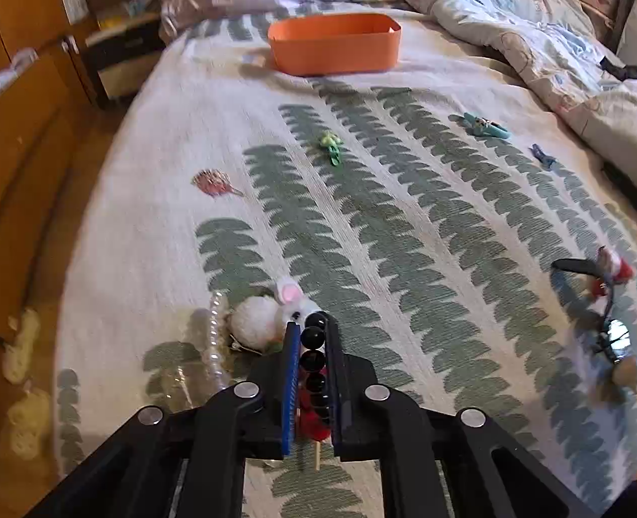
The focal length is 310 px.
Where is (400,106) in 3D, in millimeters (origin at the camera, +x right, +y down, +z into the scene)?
(104, -189, 346)

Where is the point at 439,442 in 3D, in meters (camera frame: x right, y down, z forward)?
(0.030, 0.045, 0.062)

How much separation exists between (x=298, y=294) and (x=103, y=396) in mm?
167

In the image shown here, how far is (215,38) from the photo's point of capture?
52.5 centimetres

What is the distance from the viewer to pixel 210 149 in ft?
0.983

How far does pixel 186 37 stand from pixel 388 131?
664mm

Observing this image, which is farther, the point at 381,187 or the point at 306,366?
the point at 381,187

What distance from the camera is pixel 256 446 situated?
6.3cm

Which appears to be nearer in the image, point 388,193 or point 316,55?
point 388,193

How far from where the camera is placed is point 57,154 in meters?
0.744

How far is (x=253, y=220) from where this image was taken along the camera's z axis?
0.827 feet

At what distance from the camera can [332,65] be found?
386mm

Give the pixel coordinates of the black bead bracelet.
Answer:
(313, 359)

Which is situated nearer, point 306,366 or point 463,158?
point 306,366

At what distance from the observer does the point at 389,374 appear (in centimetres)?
18.7

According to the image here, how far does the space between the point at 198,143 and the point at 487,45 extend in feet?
1.994

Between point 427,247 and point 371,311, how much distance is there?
0.237 ft

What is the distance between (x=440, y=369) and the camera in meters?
0.187
